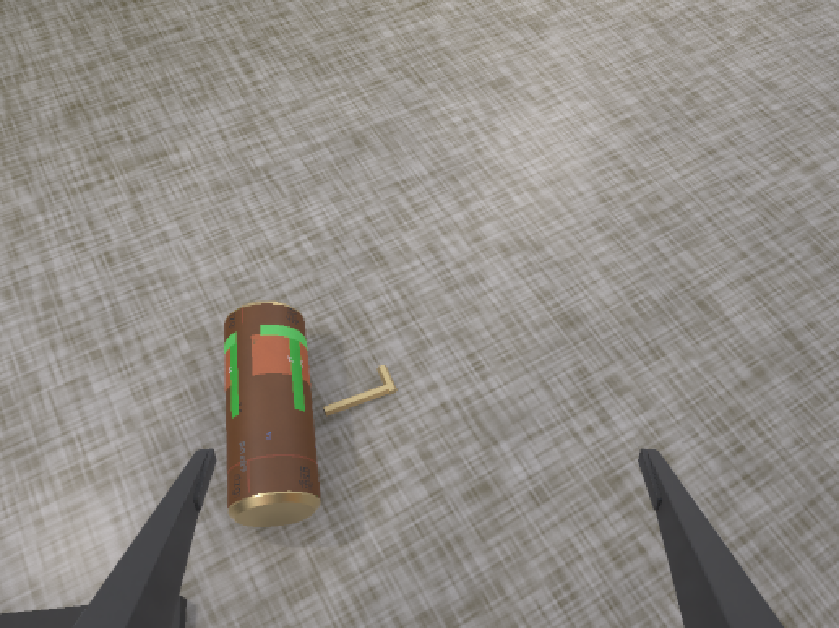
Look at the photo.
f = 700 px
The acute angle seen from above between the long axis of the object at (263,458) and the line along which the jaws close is 81 deg.
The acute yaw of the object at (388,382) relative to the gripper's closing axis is 23 deg.
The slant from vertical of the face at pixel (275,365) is 73 deg.
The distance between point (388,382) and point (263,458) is 11.0 centimetres.
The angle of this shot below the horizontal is 58 deg.
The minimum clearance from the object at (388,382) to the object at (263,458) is 1.2 centimetres.
